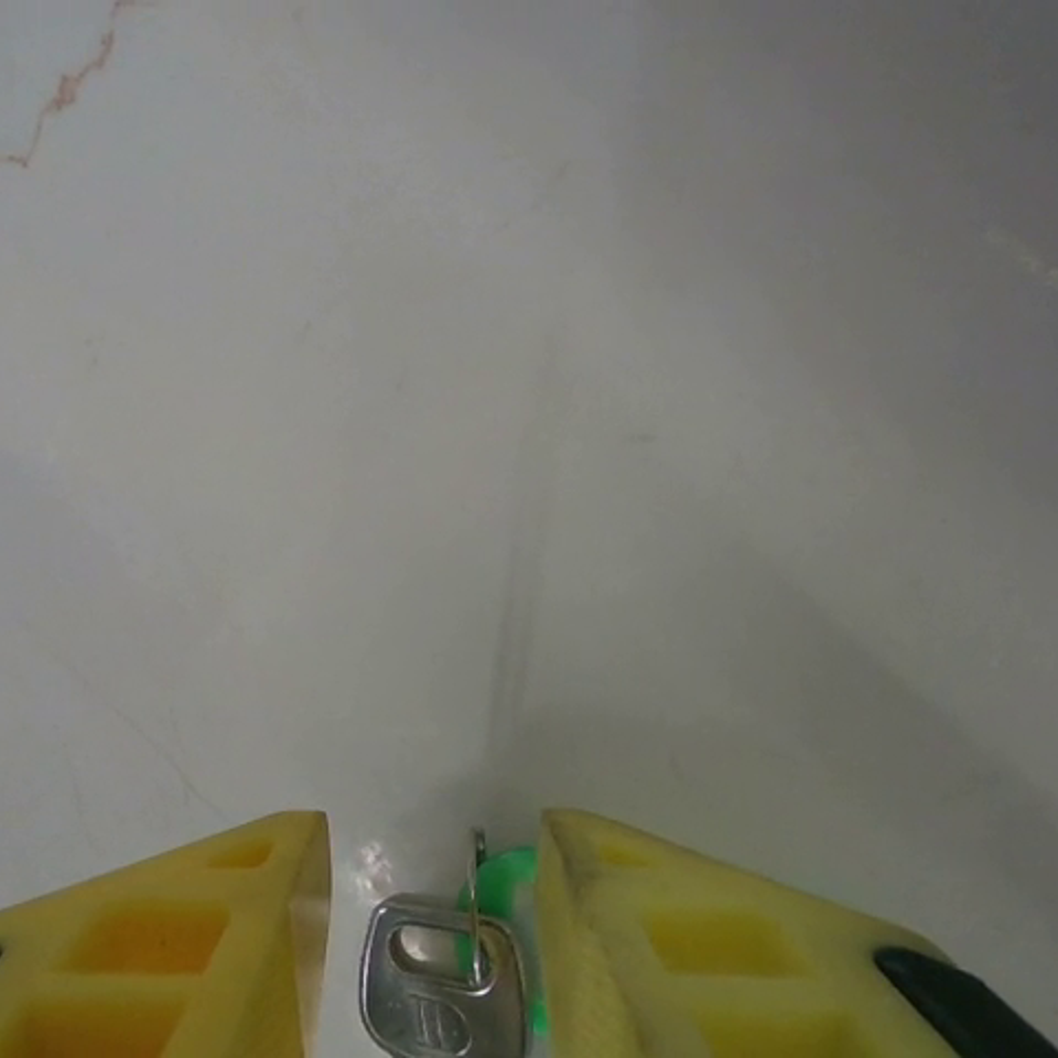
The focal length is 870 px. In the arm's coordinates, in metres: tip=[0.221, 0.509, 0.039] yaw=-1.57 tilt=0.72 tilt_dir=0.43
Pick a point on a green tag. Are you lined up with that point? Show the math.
Green tag: at (508, 893)
Spot straight below the gripper: (493, 808)
Gap right in the image ≈ 0.003 m
Gap up in the image ≈ -0.010 m
Image right, in the arm's axes = (cos(yaw), sin(yaw)) = (cos(-1.57), sin(-1.57)) = (0.001, -1.000)
Image up, in the arm's axes = (-sin(yaw), cos(yaw)) = (1.000, 0.001)
Move = gap right × image right + gap up × image up = 0.003 × (0.001, -1.000) + (-0.010) × (1.000, 0.001) = (-0.010, -0.003) m
New position = tip + move = (0.221, 0.509) + (-0.010, -0.003) = (0.211, 0.506) m
Length of the move = √((-0.010)² + (-0.003)²) = 0.010 m
Lined up (within 0.02 m)? 0.010 < 0.02, so yes
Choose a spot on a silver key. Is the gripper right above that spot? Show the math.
Silver key: at (428, 992)
Spot straight below the gripper: (493, 808)
Gap right in the image ≈ -0.009 m
Gap up in the image ≈ -0.024 m
Image right, in the arm's axes = (cos(yaw), sin(yaw)) = (cos(-1.57), sin(-1.57)) = (0.001, -1.000)
Image up, in the arm's axes = (-sin(yaw), cos(yaw)) = (1.000, 0.001)
Move = gap right × image right + gap up × image up = -0.009 × (0.001, -1.000) + (-0.024) × (1.000, 0.001) = (-0.024, 0.009) m
New position = tip + move = (0.221, 0.509) + (-0.024, 0.009) = (0.197, 0.518) m
Length of the move = √((-0.024)² + 0.009²) = 0.026 m
Lined up (within 0.02 m)? 0.026 ≥ 0.02, so no
